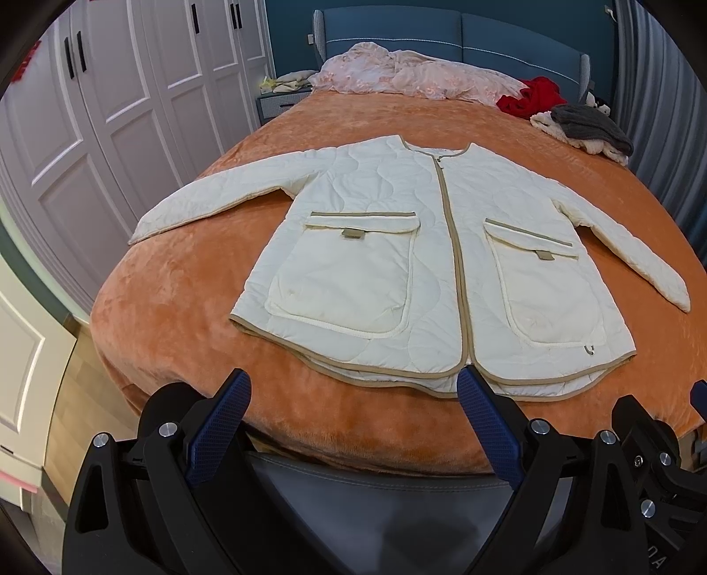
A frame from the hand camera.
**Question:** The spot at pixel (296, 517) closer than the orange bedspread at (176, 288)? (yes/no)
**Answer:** yes

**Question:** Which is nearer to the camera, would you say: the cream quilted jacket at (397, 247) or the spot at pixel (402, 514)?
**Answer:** the spot at pixel (402, 514)

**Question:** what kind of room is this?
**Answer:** it's a bedroom with a big bed and a row of wardrobes.

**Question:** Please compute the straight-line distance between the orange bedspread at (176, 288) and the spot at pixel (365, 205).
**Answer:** about 0.314m

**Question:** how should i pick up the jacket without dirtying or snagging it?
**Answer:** gently, with clean grippers

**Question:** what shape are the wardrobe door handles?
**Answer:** they're slim, straight vertical bars.

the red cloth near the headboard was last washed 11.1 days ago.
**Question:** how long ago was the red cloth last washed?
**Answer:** 11.1 days ago

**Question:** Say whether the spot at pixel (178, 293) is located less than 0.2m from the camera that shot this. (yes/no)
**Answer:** no

